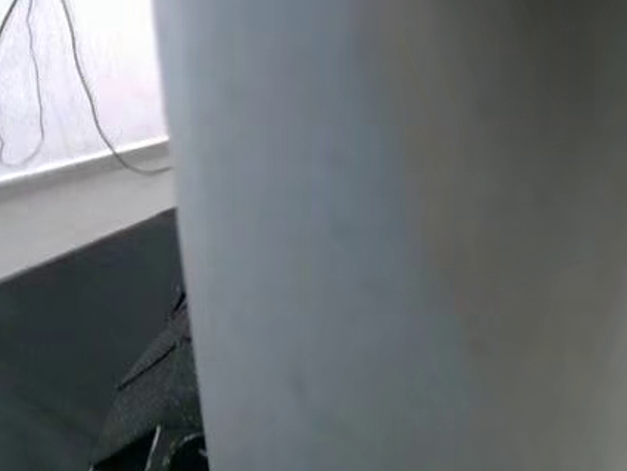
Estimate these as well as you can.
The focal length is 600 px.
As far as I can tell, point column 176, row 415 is 68 mm from the camera.
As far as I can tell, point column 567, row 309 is 49 mm from the camera.
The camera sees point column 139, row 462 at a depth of 67 mm.
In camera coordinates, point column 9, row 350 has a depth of 331 mm.
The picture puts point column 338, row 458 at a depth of 58 mm.
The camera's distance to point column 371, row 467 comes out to 57 mm.
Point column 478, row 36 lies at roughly 40 mm from the camera.
